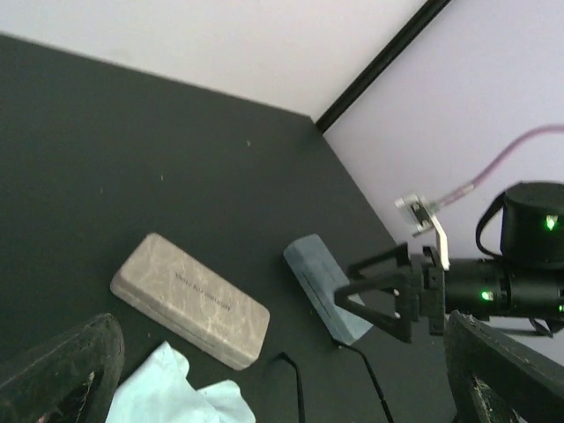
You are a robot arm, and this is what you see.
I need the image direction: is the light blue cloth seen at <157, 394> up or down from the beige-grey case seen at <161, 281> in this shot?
down
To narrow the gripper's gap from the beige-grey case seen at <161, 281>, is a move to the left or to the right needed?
left
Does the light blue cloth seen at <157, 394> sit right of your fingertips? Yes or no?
no
